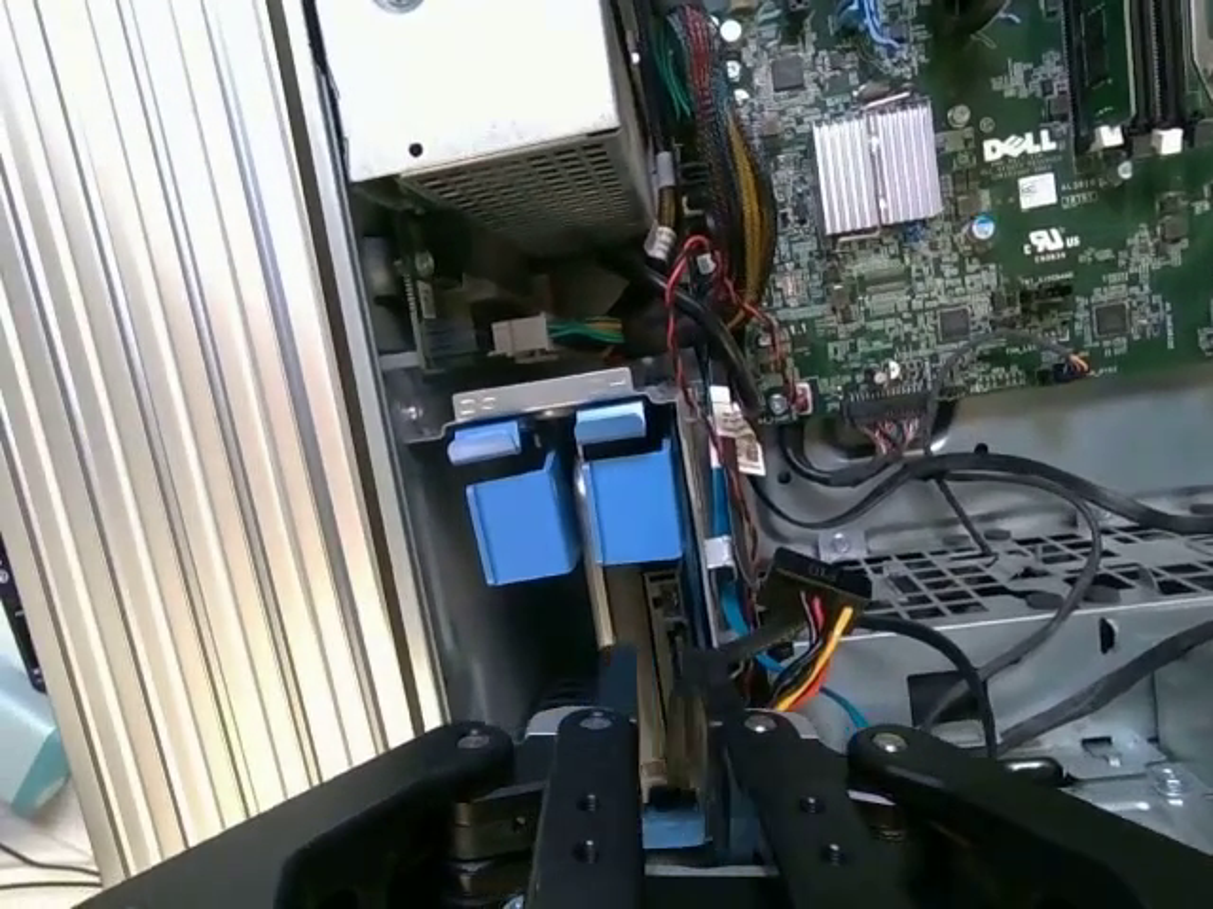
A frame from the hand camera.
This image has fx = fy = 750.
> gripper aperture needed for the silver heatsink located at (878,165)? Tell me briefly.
44 mm, roughly.
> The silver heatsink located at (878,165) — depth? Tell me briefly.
Estimated at 285 mm.
